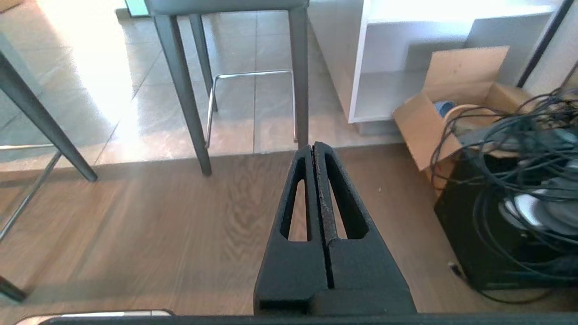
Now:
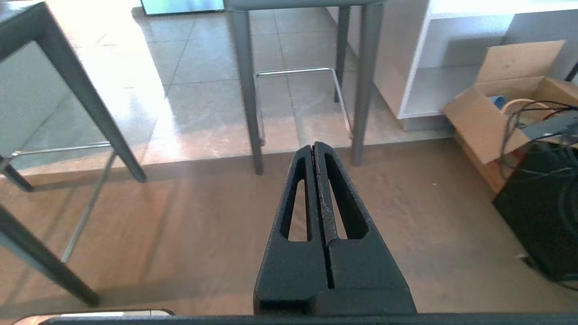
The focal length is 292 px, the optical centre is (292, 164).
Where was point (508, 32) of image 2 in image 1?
[469, 38]
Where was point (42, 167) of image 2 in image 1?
[0, 165]
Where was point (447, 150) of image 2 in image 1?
[399, 155]
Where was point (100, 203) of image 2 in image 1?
[48, 201]
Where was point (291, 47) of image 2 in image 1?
[266, 50]
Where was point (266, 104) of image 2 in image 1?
[229, 106]
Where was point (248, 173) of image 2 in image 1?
[197, 174]
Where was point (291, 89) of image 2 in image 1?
[257, 91]
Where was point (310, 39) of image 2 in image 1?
[286, 42]
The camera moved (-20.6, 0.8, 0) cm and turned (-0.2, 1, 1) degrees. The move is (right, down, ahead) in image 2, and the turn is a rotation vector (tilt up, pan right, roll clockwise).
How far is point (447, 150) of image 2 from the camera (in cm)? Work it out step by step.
In image 1: (399, 155)
Lens distortion: small
With the camera's turn undone = (399, 155) rotated by (0.2, -1, -1) degrees = (393, 152)
Shift in x = 393 - 447 = -54 px
Pixels from centre = 393 - 292 = 101 px
Depth = (focal length * move right - pixels from centre * move ahead) / shift = (292 * (-20.6) - 101 * 0) / (-54) = (-6015.2 - 0) / (-54) = -6015.2 / (-54) = 111.4 cm
